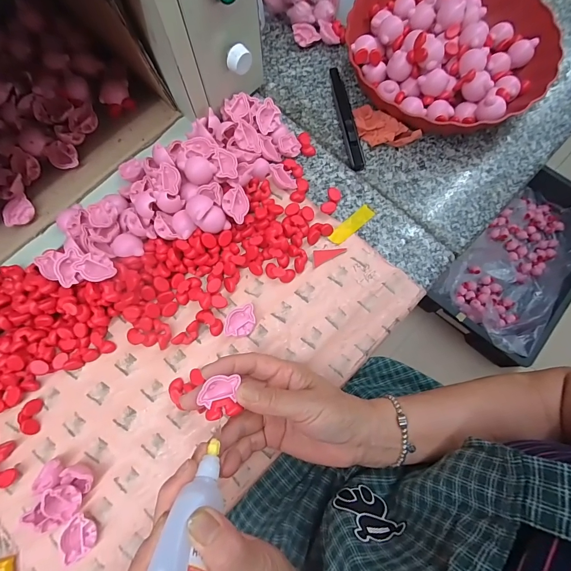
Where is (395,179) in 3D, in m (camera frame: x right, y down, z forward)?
(0.132, -0.127, 0.413)

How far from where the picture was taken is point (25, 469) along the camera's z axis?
32.4 cm

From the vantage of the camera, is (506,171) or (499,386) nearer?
(499,386)

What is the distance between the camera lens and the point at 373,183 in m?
0.412

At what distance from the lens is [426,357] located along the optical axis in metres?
1.026

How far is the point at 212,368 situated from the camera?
0.284m

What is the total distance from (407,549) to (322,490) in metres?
0.153

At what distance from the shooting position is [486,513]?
20.9cm

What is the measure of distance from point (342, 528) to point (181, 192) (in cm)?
33.7

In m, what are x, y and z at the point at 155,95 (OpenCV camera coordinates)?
(-0.156, -0.229, 0.413)

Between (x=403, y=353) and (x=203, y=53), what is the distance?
36.25 inches

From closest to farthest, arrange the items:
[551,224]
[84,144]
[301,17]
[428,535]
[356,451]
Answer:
[428,535] → [356,451] → [84,144] → [301,17] → [551,224]

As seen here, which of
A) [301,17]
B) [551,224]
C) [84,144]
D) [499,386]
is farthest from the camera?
[551,224]

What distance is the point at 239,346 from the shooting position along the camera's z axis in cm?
34.9

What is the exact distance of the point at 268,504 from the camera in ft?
1.252

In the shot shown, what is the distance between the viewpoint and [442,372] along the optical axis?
1.005 metres

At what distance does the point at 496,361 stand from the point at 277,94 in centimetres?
96.9

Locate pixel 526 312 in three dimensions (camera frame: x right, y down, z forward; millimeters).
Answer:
(747, 84, 1063)

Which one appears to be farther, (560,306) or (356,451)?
(560,306)

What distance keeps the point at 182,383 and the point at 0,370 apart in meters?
0.177

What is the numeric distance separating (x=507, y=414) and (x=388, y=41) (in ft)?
1.411

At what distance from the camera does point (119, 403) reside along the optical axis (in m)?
0.336

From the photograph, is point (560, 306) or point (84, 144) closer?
point (84, 144)
